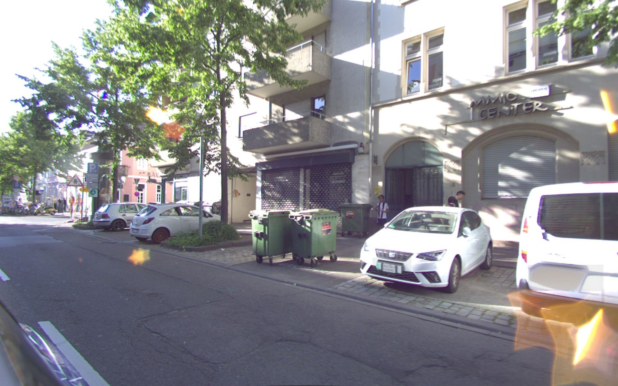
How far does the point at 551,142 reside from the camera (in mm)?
9833

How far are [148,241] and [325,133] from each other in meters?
8.41

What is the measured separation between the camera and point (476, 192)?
10924 millimetres

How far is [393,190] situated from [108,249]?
10980 mm

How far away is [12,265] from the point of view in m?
7.68

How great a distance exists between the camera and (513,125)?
1018cm

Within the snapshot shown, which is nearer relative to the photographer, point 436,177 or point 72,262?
point 72,262

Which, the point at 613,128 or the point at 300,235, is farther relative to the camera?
the point at 613,128

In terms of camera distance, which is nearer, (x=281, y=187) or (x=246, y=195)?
(x=281, y=187)

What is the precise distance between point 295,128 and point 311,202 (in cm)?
351

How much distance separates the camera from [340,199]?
14394 millimetres

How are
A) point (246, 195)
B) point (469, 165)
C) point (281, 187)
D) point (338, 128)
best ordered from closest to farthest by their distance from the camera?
point (469, 165) → point (338, 128) → point (281, 187) → point (246, 195)

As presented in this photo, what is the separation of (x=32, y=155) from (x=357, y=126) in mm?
35253

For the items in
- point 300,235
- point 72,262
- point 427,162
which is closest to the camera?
point 300,235

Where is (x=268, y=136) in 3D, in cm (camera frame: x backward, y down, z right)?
(-1548, -260, -174)

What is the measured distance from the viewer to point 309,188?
1550 centimetres

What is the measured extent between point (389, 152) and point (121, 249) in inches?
420

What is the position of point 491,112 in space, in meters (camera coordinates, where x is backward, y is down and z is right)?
(-10.56, -2.55, 6.14)

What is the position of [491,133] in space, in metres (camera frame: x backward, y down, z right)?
(-10.58, -1.89, 6.17)

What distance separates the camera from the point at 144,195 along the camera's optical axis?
3968cm

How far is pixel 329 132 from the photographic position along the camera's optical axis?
48.4 ft

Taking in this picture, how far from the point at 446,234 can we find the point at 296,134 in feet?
31.3

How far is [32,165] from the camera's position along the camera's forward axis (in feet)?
108
